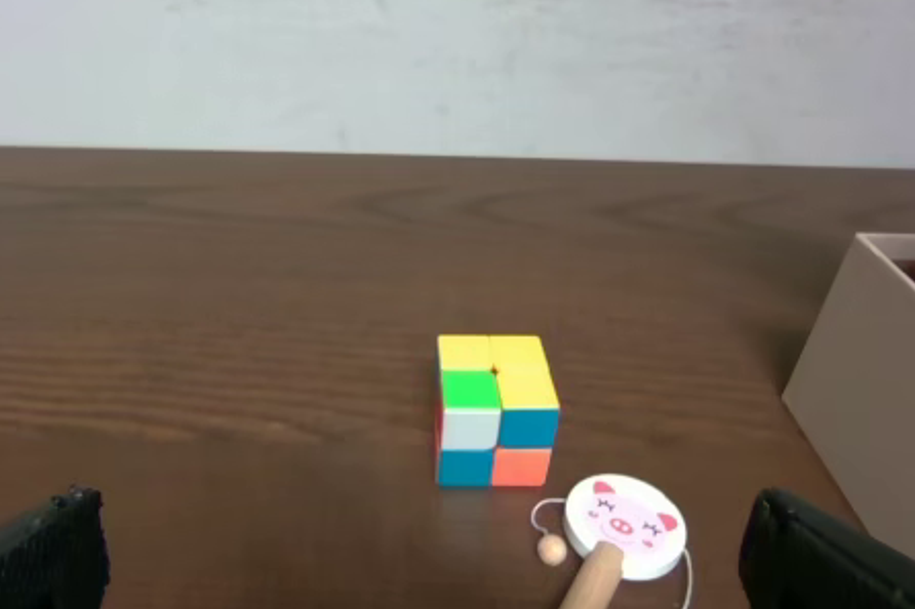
Which sideways direction, right or left, would bring the gripper nearer to the pig-face rattle drum as the camera sees it? right
To keep the pig-face rattle drum in the shot while discarding one half, left or right, which half goes? left
